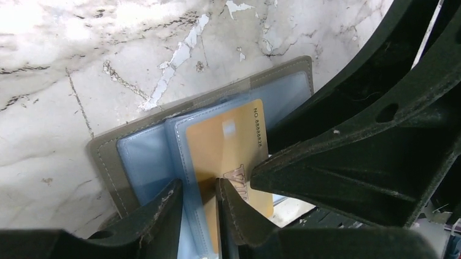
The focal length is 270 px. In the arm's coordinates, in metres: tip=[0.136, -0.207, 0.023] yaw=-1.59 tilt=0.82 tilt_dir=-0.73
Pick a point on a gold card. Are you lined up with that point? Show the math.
Gold card: at (227, 137)
Going straight down, the gripper lands at: (200, 184)
Error right in the image ~ 0.016 m
Error up in the image ~ 0.025 m
Image right, in the arm's axes = (cos(yaw), sin(yaw)) = (cos(-1.59), sin(-1.59)) = (-0.019, -1.000)
Image up, in the arm's axes = (-sin(yaw), cos(yaw)) = (1.000, -0.019)
Move = error right * image right + error up * image up = 0.016 * (-0.019, -1.000) + 0.025 * (1.000, -0.019) = (0.025, -0.016) m
Goal = tip + move = (0.136, -0.207) + (0.025, -0.016) = (0.161, -0.223) m
Length of the move = sqrt(0.025**2 + (-0.016)**2) = 0.030 m
Lined up (within 0.02 m)? 0.030 >= 0.02, so no
